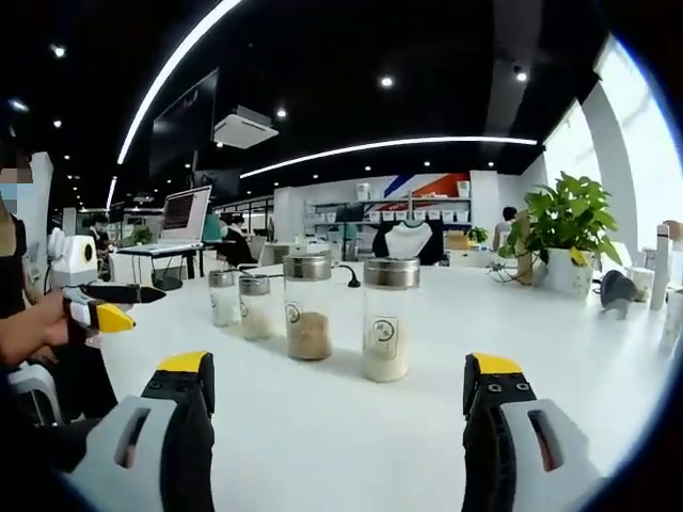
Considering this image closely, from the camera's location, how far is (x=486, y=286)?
590mm

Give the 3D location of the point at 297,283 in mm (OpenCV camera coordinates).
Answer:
(-44, 28, 228)

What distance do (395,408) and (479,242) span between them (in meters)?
3.182

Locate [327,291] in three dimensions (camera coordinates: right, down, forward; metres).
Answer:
(-0.014, 0.039, 0.242)

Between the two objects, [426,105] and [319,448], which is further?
[426,105]

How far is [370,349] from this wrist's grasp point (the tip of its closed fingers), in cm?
8.1

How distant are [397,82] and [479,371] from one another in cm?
322.1

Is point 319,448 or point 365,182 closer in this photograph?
point 319,448

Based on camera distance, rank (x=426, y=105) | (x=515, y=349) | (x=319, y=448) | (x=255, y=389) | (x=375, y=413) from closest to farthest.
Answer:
(x=319, y=448)
(x=375, y=413)
(x=255, y=389)
(x=515, y=349)
(x=426, y=105)

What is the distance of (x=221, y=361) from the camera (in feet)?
0.712

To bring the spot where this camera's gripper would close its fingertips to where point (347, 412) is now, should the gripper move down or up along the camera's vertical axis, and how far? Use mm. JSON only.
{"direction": "down", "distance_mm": 73}

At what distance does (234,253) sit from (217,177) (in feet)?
2.864

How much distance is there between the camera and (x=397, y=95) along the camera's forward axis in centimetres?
251.3

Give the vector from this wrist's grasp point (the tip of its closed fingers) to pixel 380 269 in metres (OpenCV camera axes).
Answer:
(0.023, -0.044, 0.063)

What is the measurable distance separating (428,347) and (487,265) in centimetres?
267.7

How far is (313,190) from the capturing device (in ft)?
19.064

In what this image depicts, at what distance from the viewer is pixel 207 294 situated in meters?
0.500

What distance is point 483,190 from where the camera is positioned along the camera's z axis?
4148 mm

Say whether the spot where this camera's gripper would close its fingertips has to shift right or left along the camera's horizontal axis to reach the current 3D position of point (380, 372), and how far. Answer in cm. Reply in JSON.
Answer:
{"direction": "right", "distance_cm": 2.8}

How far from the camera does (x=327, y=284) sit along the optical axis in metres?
0.241

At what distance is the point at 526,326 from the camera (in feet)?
0.886

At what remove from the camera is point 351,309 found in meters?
0.432

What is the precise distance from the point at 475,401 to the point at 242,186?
6.290 meters

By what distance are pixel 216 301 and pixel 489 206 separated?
5255 mm

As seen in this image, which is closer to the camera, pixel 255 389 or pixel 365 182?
pixel 255 389

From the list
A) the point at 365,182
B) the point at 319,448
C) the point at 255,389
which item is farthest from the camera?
the point at 365,182

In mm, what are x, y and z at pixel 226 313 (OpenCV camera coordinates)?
(-179, 90, 317)
